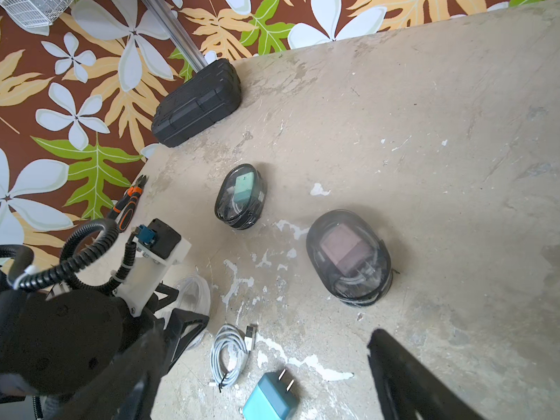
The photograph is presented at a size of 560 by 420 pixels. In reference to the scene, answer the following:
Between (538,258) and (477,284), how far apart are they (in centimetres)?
5.2

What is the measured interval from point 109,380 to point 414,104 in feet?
1.383

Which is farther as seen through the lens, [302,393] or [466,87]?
[466,87]

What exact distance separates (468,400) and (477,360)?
3.1 cm

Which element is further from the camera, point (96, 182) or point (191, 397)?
point (96, 182)

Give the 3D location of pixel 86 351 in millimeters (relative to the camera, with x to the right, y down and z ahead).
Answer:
(-127, 87, 146)

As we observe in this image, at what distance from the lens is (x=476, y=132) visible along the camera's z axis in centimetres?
29.9

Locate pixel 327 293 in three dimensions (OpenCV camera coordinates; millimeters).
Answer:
(56, 95, 292)

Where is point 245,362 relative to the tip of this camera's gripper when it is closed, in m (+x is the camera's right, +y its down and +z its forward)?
(-0.037, 0.127, 0.197)

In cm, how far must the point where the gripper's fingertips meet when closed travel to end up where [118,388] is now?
5.1

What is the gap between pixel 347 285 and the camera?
253mm

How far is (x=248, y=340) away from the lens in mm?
303

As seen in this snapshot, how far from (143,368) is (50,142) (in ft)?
2.348

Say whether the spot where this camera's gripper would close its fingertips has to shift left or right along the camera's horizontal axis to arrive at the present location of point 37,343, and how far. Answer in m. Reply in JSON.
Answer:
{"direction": "left", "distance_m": 0.135}

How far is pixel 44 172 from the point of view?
1.758ft

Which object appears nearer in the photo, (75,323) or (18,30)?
(75,323)

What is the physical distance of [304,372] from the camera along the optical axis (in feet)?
0.871

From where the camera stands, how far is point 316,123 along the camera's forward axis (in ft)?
1.396

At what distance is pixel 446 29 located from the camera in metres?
0.389

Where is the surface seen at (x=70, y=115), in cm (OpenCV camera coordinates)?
(-52.6, -22.0, 55.3)

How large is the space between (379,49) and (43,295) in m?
0.545

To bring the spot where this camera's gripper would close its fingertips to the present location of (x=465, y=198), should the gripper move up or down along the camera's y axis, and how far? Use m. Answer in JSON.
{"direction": "up", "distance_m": 0.062}

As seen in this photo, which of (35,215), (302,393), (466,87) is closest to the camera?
(302,393)

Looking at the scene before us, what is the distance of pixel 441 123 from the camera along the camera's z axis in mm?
323

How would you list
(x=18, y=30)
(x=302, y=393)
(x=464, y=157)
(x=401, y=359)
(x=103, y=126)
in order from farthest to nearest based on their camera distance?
(x=103, y=126) → (x=18, y=30) → (x=464, y=157) → (x=302, y=393) → (x=401, y=359)

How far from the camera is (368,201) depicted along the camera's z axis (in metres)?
0.321

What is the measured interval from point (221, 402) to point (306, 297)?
0.530ft
